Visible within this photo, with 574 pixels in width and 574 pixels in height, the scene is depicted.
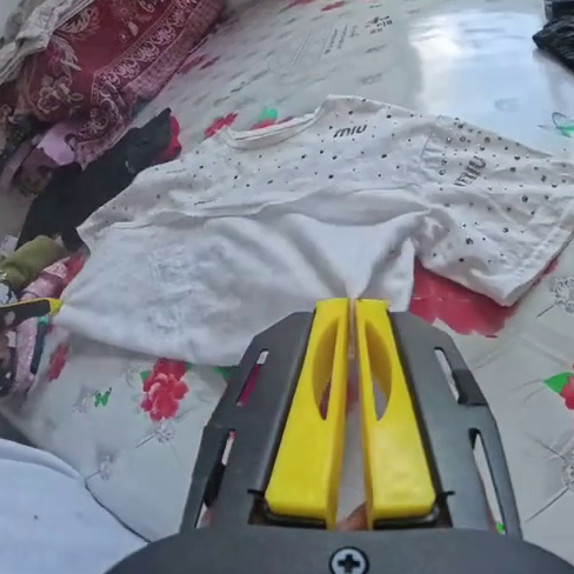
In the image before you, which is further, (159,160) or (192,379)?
(159,160)

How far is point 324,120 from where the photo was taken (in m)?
0.454

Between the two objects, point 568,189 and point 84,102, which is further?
point 84,102

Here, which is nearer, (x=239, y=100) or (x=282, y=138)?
(x=282, y=138)

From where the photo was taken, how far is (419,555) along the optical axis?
0.039m

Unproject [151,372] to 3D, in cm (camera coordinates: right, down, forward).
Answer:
(-16.2, 9.7, 36.8)

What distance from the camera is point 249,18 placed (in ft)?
3.719

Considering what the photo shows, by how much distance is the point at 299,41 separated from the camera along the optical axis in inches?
28.06

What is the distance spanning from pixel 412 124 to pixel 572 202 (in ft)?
0.705

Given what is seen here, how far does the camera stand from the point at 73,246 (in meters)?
0.684

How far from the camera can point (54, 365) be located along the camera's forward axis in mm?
516

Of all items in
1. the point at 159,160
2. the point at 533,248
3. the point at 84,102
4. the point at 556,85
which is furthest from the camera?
the point at 84,102

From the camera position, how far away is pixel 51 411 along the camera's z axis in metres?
0.456

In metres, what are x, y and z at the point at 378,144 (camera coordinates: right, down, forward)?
(0.107, -0.176, 0.373)

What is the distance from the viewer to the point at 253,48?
2.762 feet

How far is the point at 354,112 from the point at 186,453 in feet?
1.532

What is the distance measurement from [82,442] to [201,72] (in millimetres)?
1059

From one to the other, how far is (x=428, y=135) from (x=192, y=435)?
1.352 ft

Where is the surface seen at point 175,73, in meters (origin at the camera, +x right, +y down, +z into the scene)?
(-0.454, -0.827, 1.121)

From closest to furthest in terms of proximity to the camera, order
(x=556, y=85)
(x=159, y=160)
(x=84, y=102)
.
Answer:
1. (x=556, y=85)
2. (x=159, y=160)
3. (x=84, y=102)

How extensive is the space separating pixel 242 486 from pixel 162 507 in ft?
0.973

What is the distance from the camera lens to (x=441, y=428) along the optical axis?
0.065 m

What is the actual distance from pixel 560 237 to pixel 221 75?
0.911 meters
